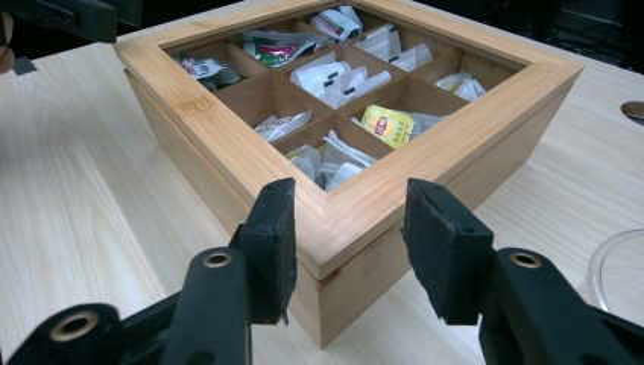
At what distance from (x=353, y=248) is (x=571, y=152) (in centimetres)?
26.7

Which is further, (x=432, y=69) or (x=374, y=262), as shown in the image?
(x=432, y=69)

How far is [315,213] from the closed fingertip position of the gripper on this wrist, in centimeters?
1.5

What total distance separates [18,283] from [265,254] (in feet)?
0.759

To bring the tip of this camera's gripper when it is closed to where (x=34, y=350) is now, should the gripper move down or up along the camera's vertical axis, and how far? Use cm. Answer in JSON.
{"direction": "down", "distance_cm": 1.9}

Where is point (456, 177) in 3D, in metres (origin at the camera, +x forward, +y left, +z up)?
(0.170, -0.069, 0.002)

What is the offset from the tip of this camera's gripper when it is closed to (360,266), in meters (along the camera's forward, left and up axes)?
(0.027, -0.008, -0.029)

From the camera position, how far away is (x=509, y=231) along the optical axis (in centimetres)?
23.0

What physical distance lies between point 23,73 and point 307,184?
0.456 metres

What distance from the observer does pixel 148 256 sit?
22.0cm

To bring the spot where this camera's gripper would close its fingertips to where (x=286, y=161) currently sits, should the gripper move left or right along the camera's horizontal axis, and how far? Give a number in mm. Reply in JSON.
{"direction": "left", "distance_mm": 24}

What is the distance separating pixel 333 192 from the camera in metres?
0.129

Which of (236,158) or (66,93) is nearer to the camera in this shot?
(236,158)

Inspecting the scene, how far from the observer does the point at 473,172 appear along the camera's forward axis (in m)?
0.185

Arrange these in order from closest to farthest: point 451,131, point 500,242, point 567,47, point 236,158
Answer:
1. point 236,158
2. point 451,131
3. point 500,242
4. point 567,47

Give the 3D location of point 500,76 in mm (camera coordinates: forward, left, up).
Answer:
(250, -136, 80)

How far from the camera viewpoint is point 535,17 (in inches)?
65.65

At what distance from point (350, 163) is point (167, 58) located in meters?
0.142

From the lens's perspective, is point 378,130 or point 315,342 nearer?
point 315,342

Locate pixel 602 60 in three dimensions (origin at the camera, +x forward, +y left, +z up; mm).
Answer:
(1635, -1401, 608)

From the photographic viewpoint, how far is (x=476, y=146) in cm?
16.1

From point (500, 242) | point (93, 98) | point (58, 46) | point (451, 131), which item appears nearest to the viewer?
point (451, 131)

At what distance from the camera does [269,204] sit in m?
0.080

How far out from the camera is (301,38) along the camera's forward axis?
0.880 feet

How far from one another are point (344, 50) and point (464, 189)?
0.490ft

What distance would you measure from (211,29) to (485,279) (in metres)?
0.267

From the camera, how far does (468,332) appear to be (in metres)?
0.184
